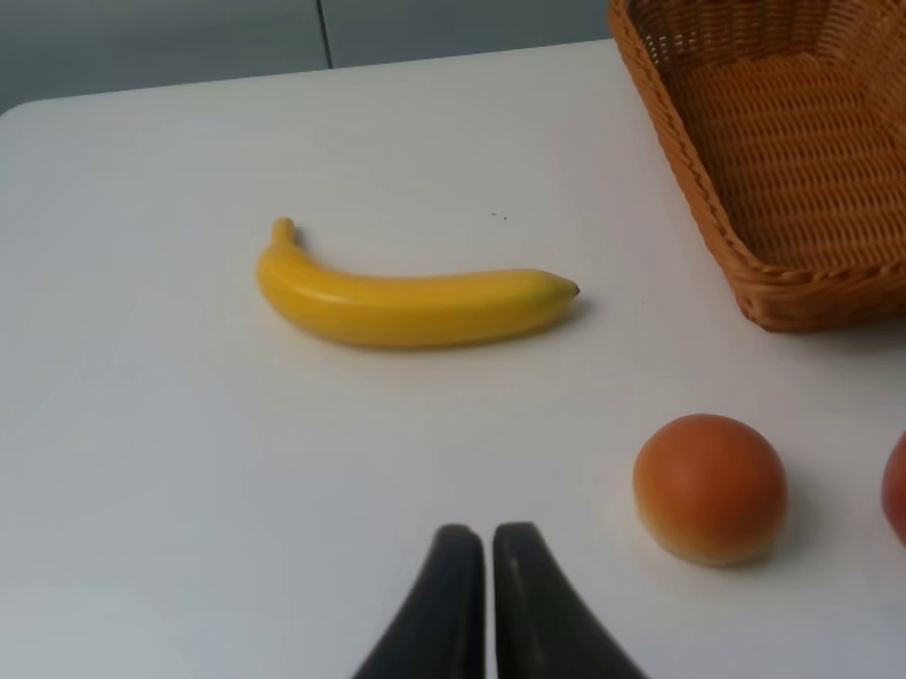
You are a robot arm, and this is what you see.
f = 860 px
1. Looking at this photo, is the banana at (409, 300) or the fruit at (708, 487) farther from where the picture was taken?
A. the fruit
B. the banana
B. the banana
